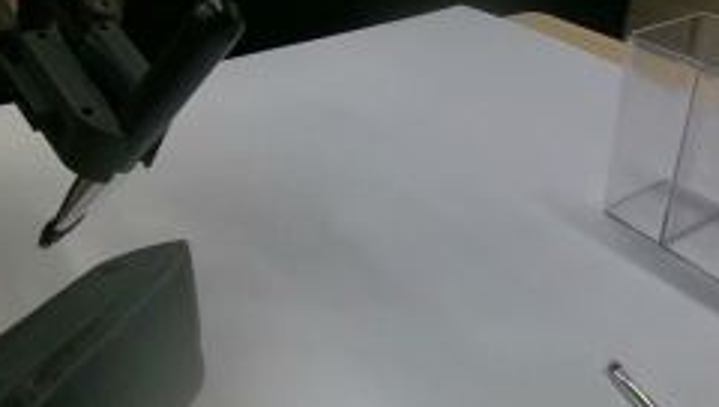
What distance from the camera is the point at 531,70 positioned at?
20.32 inches

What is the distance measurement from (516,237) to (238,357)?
14.9cm

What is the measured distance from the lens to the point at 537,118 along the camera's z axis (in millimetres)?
445

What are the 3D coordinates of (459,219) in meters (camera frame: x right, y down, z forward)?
(0.055, 0.009, 0.349)

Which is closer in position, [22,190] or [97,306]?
[97,306]

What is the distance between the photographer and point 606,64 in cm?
51.8

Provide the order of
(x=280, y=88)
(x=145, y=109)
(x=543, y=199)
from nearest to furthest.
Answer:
(x=145, y=109) < (x=543, y=199) < (x=280, y=88)

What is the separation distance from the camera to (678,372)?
24.6cm

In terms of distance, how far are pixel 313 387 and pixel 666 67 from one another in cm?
20.5

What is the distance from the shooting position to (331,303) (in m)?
0.30

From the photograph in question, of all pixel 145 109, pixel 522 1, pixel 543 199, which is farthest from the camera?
pixel 522 1

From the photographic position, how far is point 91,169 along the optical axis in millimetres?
191

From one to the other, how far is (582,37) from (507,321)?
1.480 ft

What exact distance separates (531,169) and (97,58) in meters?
0.26

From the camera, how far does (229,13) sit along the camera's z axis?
0.502ft

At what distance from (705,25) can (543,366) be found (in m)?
0.19

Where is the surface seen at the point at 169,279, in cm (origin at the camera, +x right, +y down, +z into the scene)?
(-2.3, 0.9, 8.3)

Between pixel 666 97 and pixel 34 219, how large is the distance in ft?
1.10

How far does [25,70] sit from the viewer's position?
19.1cm

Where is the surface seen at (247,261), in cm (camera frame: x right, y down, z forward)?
(-5.4, 2.9, 33.5)

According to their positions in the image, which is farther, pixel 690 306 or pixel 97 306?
pixel 690 306

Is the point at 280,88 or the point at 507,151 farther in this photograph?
the point at 280,88

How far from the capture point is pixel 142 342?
0.08 m
